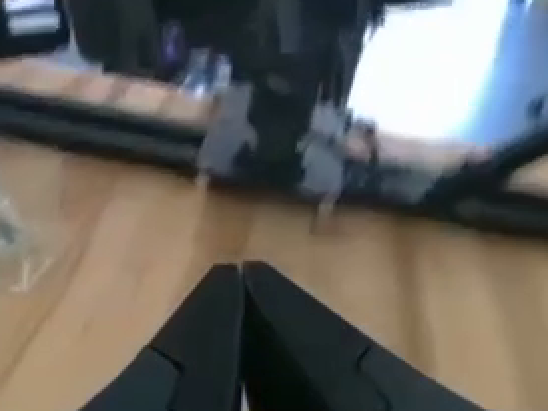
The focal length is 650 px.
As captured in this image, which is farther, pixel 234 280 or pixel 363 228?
pixel 363 228

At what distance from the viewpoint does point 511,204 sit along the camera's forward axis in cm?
59.2

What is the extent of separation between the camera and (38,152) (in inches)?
22.14

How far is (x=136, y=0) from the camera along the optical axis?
216 mm

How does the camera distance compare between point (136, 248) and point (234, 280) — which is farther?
point (136, 248)

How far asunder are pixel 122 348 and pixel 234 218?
170 mm

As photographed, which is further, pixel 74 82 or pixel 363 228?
pixel 74 82

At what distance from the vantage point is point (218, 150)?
0.564 m

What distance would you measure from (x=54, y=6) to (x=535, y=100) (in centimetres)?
328.5

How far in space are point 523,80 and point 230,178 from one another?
319.1 cm

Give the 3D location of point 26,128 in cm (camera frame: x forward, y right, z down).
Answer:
(57.4, -23.0, -7.1)

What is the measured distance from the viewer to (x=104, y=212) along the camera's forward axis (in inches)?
19.79

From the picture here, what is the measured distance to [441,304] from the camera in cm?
48.1

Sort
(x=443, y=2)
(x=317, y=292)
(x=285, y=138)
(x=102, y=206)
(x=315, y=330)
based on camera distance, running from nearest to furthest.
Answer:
(x=315, y=330)
(x=443, y=2)
(x=317, y=292)
(x=102, y=206)
(x=285, y=138)

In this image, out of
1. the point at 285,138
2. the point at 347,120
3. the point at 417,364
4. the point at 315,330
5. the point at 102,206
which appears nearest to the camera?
the point at 315,330

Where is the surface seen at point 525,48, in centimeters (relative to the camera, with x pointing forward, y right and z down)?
(389.1, 143.1, -90.9)

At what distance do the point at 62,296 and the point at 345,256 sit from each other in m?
0.216

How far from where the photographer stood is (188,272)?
18.08 inches

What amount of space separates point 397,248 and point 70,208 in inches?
10.31

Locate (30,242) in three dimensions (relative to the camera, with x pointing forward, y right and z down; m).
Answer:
(0.454, -0.177, 0.027)

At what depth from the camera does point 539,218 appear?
57.8 centimetres

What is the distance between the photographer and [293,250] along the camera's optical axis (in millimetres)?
506

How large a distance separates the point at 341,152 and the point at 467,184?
10.9 centimetres
